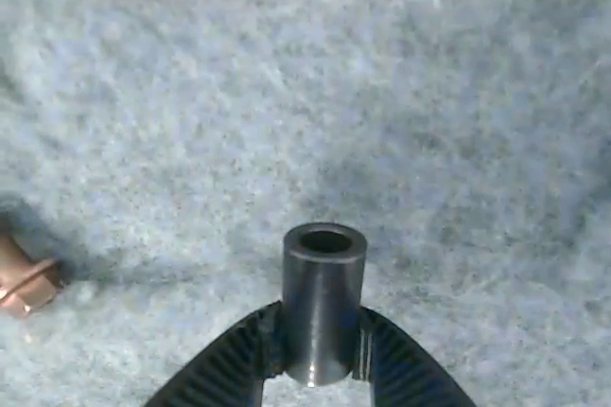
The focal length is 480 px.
narrower than 2 in, the short black cylindrical sleeve?
Yes.
What is the length of the short black cylindrical sleeve at its widest or tallest, whichever is longer in inches?
About 1.6 in.
